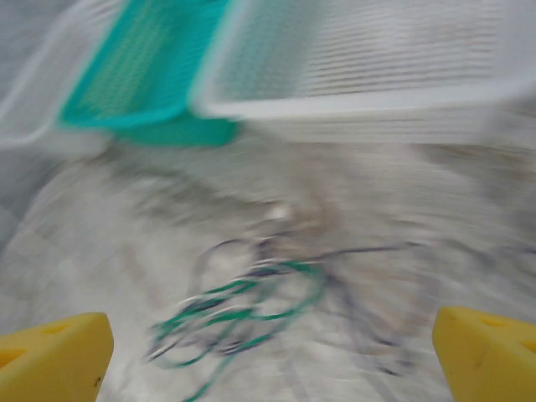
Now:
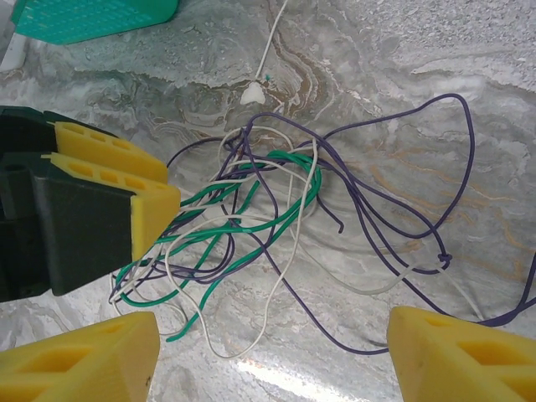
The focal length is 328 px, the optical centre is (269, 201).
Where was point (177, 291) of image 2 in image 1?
[198, 359]
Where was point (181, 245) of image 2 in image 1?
[208, 322]
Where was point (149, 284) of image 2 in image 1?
[174, 352]
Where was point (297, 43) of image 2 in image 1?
[315, 181]
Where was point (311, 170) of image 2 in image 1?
[314, 280]
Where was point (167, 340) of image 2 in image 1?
[182, 401]
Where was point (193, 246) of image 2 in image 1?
[219, 324]
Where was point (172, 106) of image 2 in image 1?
[215, 210]
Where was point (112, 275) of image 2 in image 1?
[144, 339]
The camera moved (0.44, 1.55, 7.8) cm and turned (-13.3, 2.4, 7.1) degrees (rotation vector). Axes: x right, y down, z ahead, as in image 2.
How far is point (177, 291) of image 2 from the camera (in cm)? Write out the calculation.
Match in image 1: (198, 359)
Lens distortion: small
With the camera's turn undone = (198, 359) rotated by (13.3, -2.4, -7.1) degrees = (204, 282)
Disparity in x = 204 - 177 = 27 px
Pixels from centre = 204 - 269 = -65 px
Depth = (focal length * move right - pixels from centre * move ahead) / disparity = (328 * 0.44 - (-65) * 7.8) / 27 = (144.32 - (-507)) / 27 = 651.32 / 27 = 24.1 cm
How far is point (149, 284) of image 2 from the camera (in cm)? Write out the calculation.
Match in image 1: (174, 352)
Lens distortion: small
With the camera's turn undone = (174, 352) rotated by (13.3, -2.4, -7.1) degrees = (181, 279)
Disparity in x = 181 - 149 = 32 px
Pixels from centre = 181 - 269 = -88 px
Depth = (focal length * move right - pixels from centre * move ahead) / disparity = (328 * 0.44 - (-88) * 7.8) / 32 = (144.32 - (-686.4)) / 32 = 830.72 / 32 = 26.0 cm
